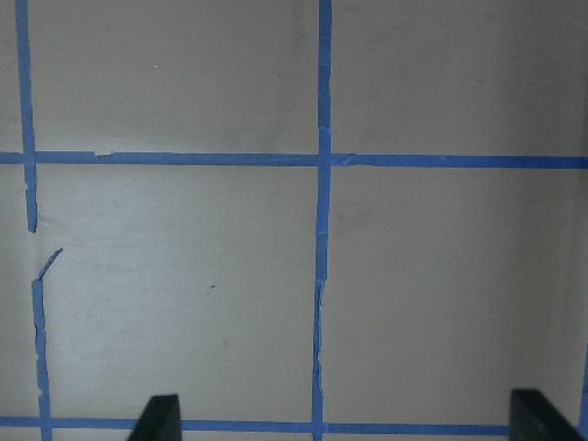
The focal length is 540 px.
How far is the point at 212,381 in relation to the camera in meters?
0.489

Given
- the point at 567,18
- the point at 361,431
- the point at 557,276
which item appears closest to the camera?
the point at 567,18

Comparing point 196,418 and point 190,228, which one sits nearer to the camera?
point 190,228

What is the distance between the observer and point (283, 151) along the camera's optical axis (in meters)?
0.448

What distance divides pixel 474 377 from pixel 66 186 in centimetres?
39.2

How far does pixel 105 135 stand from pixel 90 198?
55 millimetres

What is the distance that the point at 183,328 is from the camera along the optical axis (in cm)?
48.1

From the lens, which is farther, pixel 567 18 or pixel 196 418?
pixel 196 418

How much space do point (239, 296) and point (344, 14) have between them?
252mm

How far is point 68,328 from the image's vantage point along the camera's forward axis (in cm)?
48.4

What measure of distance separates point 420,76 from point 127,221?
27.4 centimetres

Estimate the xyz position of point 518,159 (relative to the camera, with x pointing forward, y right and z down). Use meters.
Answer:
(0.443, 0.187, -0.050)

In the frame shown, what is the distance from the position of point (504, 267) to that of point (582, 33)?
0.201 metres

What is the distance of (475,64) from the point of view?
429 millimetres

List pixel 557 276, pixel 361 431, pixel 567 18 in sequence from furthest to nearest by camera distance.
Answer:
pixel 361 431 > pixel 557 276 > pixel 567 18

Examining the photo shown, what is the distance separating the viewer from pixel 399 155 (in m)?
0.445

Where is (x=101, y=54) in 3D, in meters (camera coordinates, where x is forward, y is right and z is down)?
(0.437, -0.156, -0.136)

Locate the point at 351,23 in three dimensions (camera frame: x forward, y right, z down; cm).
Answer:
(42.6, 4.6, -15.8)

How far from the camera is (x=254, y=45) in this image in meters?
0.432

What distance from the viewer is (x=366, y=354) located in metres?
0.480

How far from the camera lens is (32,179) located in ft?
1.506

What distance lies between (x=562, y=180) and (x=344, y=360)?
0.795ft

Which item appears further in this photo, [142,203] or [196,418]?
[196,418]
